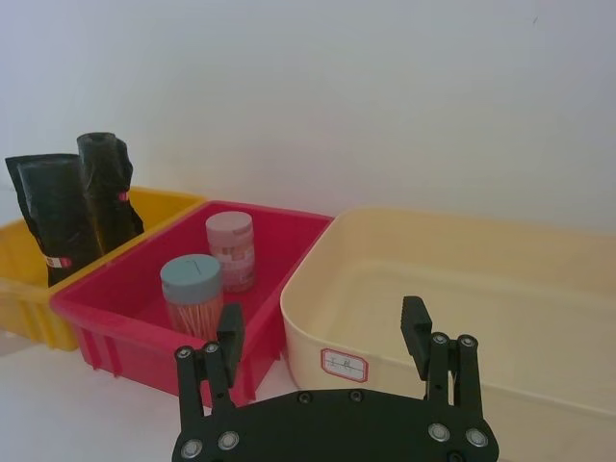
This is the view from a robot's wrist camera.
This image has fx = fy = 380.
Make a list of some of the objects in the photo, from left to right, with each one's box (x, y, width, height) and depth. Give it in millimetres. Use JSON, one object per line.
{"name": "yellow plastic bin", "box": [0, 187, 205, 163], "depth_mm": 327}
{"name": "black plastic pouch", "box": [6, 154, 97, 132], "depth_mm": 335}
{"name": "red plastic bin", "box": [51, 202, 281, 203], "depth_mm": 282}
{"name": "black plastic pouch", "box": [77, 132, 66, 121], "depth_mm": 419}
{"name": "pink lidded jar", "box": [206, 212, 49, 81], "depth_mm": 386}
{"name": "beige plastic bin", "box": [281, 208, 335, 254], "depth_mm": 407}

